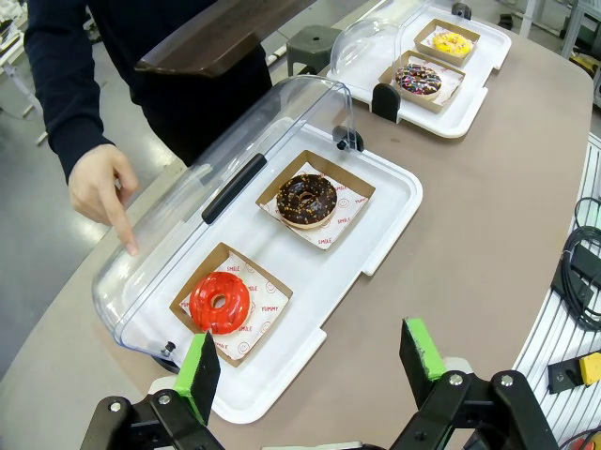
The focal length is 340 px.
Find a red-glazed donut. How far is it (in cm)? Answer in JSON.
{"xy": [223, 319], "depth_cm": 44.9}
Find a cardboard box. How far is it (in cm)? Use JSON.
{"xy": [457, 61], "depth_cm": 62.9}
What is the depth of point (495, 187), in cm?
51.0
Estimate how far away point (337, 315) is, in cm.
46.6
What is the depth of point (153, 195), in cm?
179.0
